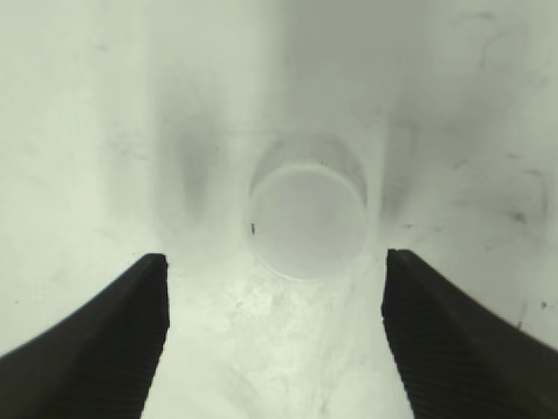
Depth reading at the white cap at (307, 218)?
Roughly 0.144 m from the viewpoint.
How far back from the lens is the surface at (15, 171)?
It's about 0.148 m away.
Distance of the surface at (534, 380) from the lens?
It's 0.063 m away.
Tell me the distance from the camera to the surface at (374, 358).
Looks like 0.155 m.
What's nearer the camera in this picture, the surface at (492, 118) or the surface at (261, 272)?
the surface at (492, 118)
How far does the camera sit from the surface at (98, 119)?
The camera is 0.141 m from the surface at (98, 119).
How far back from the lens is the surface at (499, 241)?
Somewhere near 0.140 m.
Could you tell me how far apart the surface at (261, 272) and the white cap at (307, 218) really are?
My estimate is 0.026 m.
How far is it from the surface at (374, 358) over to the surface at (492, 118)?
Straight line: 0.091 m.
